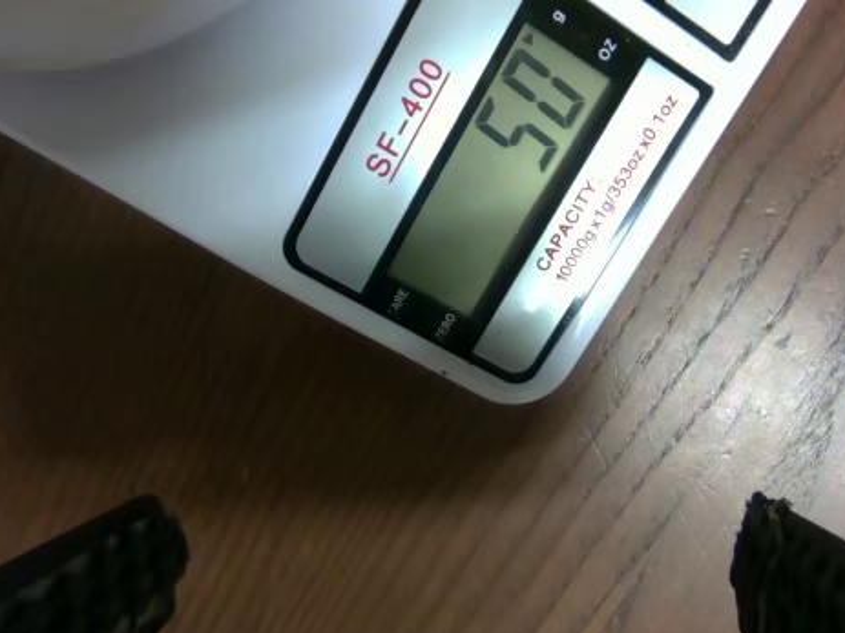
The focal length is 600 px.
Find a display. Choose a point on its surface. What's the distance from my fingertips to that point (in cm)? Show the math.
Where the fingertips would meet: pixel (457, 539), depth ≈ 9.5 cm
Display: pixel (526, 126), depth ≈ 11.2 cm
Ahead = object depth - fingertip depth = 11.2 - 9.5 = 1.7 cm
Right of the fingertips ≈ 1.3 cm
Down from the fingertips ≈ -7.2 cm
Total distance = √(ahead² + right² + down²) = √(1.7² + 1.3² + (-7.2)²) = 7.5 cm
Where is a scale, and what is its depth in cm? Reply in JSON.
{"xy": [429, 155], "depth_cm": 11.2}
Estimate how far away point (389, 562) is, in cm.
15.1
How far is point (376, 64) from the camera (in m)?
0.107
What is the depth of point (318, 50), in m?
0.106
